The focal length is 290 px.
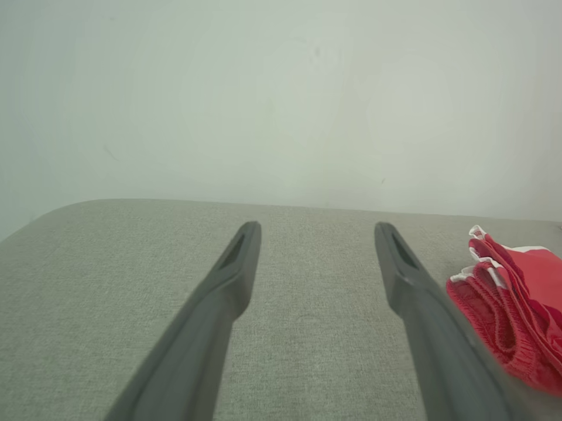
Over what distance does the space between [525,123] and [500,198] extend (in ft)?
0.61

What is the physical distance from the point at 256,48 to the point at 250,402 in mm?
551

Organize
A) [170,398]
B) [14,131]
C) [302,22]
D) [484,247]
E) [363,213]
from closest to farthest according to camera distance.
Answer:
[170,398], [484,247], [363,213], [302,22], [14,131]

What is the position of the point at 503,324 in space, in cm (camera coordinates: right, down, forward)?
(19.0, 9.8, 21.7)

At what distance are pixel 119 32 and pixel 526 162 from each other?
0.91 metres

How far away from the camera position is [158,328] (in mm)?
235

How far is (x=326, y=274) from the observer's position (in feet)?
0.98

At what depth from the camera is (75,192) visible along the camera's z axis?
24.92 inches

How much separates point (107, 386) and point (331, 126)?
544 mm

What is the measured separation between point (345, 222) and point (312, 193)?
238mm

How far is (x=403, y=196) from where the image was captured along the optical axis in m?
0.66

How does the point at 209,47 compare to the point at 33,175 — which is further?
the point at 33,175

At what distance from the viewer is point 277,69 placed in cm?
54.5

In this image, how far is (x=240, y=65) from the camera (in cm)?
54.2

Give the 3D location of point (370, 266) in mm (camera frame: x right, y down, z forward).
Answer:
(104, 65, 315)

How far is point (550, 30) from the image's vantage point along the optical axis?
517 millimetres

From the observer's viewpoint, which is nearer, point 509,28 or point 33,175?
point 509,28

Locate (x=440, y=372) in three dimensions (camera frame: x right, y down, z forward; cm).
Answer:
(3.5, 3.6, 5.7)

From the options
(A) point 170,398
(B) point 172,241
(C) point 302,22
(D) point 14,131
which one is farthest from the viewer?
(D) point 14,131

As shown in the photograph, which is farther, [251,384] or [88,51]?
[88,51]

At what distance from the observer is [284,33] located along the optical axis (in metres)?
0.52

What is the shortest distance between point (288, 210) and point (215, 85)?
0.962 ft

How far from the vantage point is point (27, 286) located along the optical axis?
27.7 centimetres
